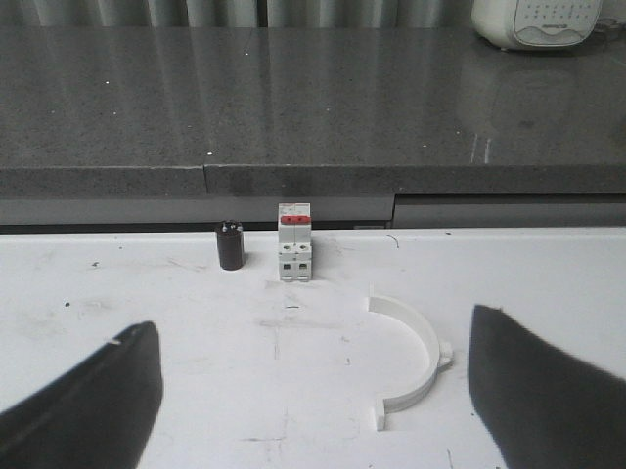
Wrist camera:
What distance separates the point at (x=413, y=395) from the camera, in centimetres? 40.3 centimetres.
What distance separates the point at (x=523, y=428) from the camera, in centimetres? 9.4 centimetres.
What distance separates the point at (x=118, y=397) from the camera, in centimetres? 9.4 centimetres.
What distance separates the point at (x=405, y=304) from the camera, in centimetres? 48.0 centimetres.
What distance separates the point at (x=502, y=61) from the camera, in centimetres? 87.2 centimetres.
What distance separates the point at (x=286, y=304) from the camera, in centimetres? 50.6 centimetres.
